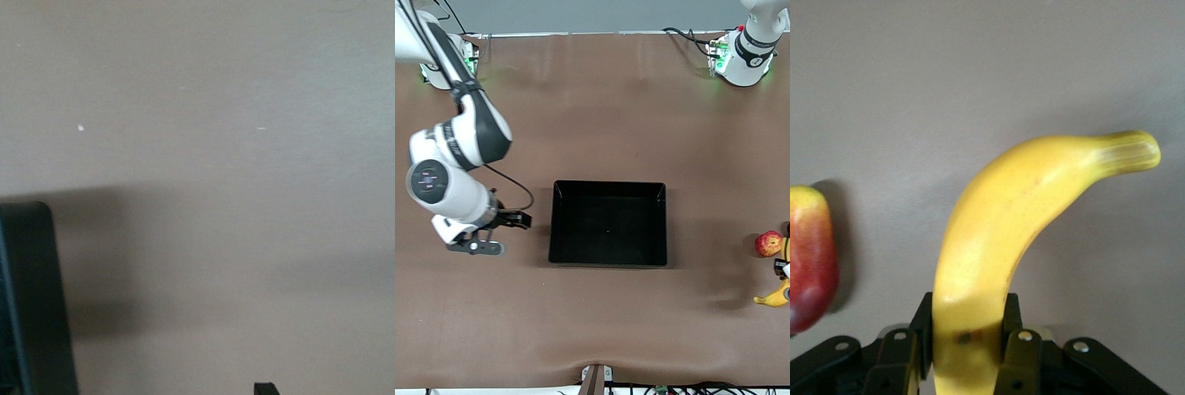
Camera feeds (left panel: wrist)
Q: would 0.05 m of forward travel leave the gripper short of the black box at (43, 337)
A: Yes.
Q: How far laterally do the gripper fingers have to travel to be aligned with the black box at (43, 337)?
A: Left 6.8 cm.
